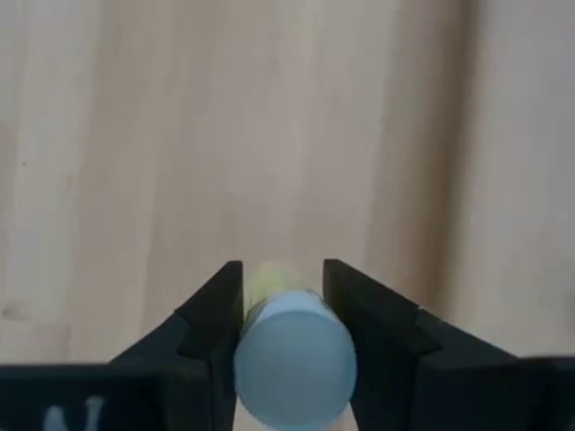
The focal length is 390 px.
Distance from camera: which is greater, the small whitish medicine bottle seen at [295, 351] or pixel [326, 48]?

Pixel [326, 48].

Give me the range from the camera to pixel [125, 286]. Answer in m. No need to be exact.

0.25m.

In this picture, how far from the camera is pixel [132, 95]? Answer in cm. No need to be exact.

24cm.

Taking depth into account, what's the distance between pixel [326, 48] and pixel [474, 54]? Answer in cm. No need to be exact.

9cm.

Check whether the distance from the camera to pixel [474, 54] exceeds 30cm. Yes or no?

No.

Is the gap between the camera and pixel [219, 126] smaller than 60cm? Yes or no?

Yes.

